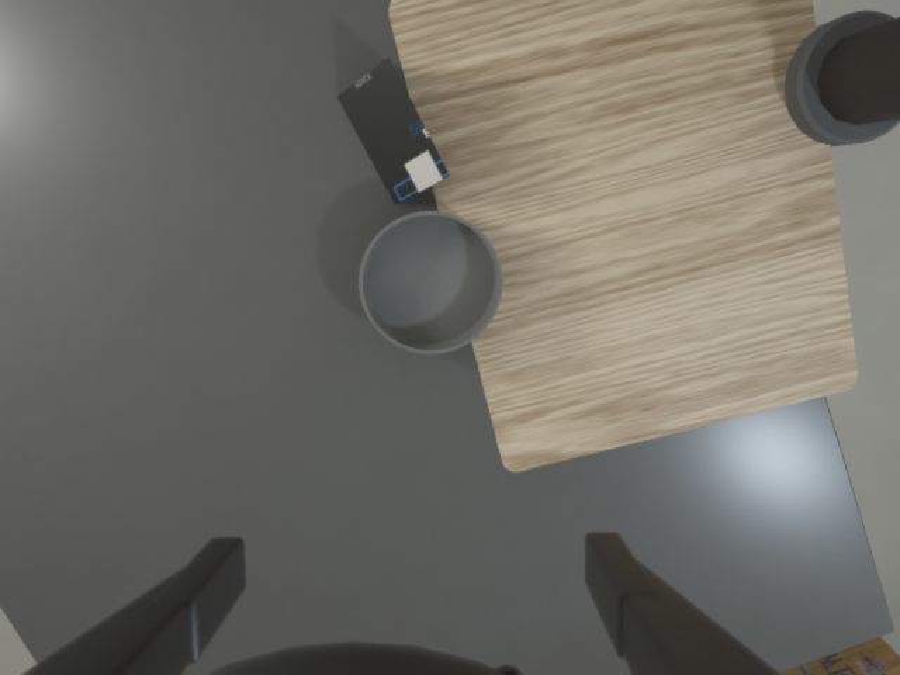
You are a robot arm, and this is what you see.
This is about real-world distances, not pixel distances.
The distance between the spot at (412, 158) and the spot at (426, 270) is 0.084 meters.
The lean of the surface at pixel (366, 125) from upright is 52 deg.
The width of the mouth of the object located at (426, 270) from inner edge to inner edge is 0.100 meters.
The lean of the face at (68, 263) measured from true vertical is 90 deg.
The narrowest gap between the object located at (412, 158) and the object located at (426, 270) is 0.011 meters.
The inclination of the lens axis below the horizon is 77 deg.
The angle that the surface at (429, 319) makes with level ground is 0 deg.
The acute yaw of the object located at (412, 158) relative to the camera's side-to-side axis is 62 deg.
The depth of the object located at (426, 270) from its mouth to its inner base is 0.022 meters.
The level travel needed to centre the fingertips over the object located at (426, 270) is 0.023 meters.
